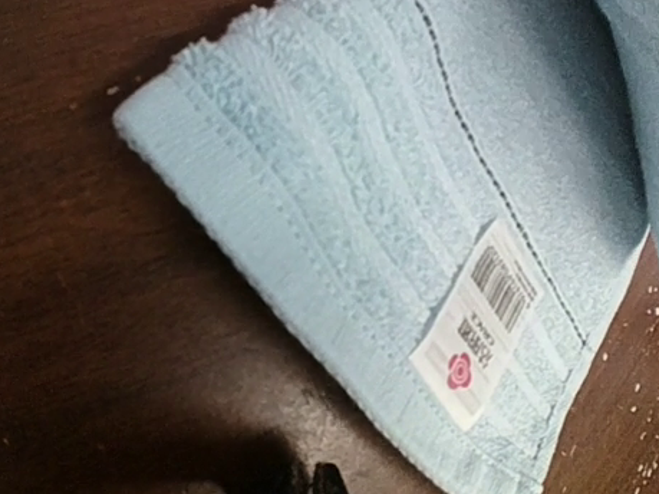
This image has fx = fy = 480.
Query: Distance of the surface at (531, 331) relative to the surface at (316, 447) in m?
Result: 0.071m
Query: Distance of the surface at (616, 448) relative to the surface at (171, 388) in m?
Result: 0.190m
Query: Distance of the surface at (447, 207) relative to the surface at (305, 59) in m?
Result: 0.048m
Query: Let me know the depth of the surface at (171, 388). (Unit: m)
Result: 0.085m
